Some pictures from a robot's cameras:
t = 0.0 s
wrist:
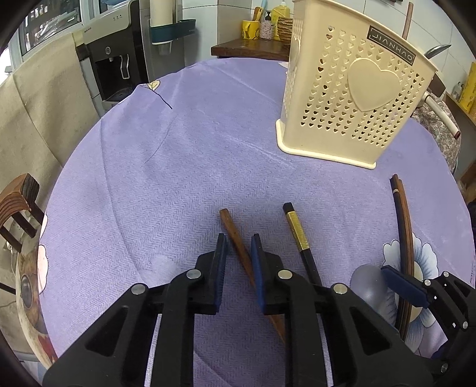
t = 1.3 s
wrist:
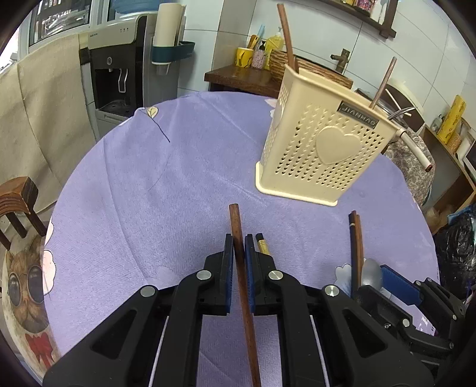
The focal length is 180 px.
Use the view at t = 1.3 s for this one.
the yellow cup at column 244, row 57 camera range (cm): 74
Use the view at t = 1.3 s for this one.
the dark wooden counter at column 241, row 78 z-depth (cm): 61
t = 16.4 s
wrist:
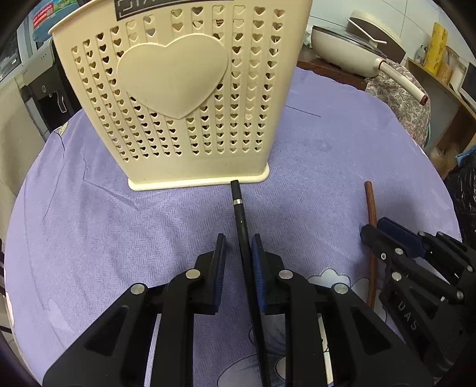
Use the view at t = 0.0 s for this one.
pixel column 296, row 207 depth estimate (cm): 15
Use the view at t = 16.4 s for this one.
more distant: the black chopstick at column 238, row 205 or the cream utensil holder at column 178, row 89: black chopstick
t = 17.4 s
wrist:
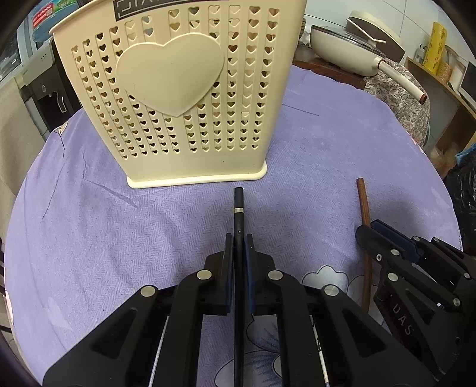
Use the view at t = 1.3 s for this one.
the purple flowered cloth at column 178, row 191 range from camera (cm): 22
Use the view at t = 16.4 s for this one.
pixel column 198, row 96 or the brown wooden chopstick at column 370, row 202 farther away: brown wooden chopstick at column 370, row 202
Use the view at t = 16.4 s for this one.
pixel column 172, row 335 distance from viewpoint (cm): 4
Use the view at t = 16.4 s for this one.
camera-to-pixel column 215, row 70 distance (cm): 7
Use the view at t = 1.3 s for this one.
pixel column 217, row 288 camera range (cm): 7
